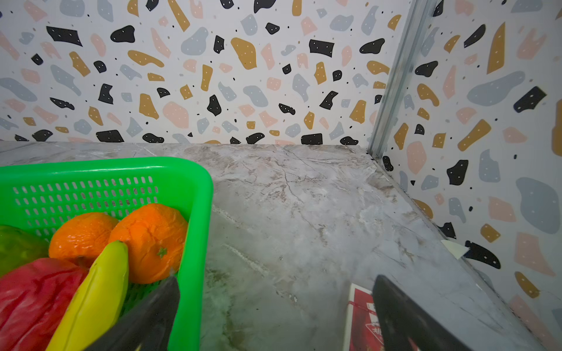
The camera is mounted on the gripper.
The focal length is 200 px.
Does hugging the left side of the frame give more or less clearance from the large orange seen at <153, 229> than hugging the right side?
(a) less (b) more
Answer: (a) less
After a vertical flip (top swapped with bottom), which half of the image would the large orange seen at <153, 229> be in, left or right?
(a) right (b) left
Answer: (b) left
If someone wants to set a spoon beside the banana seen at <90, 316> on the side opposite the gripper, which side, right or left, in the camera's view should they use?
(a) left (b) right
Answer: (a) left
